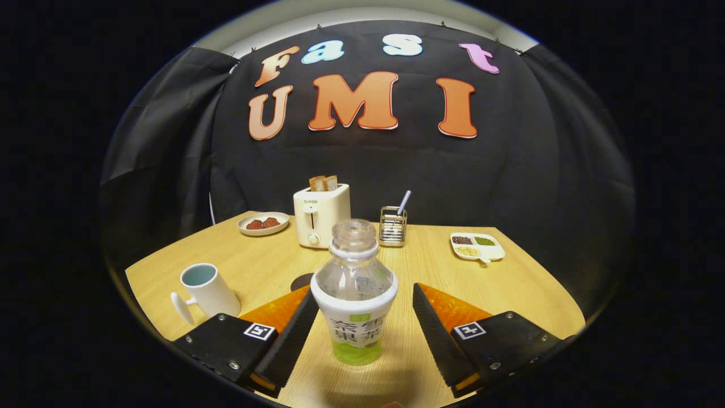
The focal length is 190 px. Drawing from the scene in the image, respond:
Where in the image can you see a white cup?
(205, 290)

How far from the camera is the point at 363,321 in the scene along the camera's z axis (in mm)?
107

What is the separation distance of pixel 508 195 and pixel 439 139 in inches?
14.38

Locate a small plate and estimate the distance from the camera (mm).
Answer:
(263, 223), 544 mm

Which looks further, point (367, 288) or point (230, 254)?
point (230, 254)

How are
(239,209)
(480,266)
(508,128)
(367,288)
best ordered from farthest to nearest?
1. (239,209)
2. (508,128)
3. (480,266)
4. (367,288)

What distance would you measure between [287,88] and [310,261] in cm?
81.4

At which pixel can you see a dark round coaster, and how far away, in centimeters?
[301, 281], 31.6 centimeters

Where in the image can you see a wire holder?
(393,225)

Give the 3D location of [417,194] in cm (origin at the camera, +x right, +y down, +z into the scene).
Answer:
(17.4, -6.7, 63.1)

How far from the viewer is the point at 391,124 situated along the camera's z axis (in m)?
0.567

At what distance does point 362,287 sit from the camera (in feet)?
0.357

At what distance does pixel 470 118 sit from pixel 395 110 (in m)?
0.273

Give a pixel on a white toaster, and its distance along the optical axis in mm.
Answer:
(319, 215), 425 mm

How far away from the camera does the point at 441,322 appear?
0.083m

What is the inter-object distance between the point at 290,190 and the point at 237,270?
0.480 m

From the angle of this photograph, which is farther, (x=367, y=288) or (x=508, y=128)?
(x=508, y=128)

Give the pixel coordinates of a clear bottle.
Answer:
(355, 300)

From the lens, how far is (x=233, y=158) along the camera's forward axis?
75.1cm

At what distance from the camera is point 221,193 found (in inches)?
32.42

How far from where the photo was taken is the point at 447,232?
0.531 meters

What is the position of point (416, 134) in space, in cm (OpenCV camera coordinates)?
(16.6, -29.8, 56.5)

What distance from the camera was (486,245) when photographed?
0.414 m
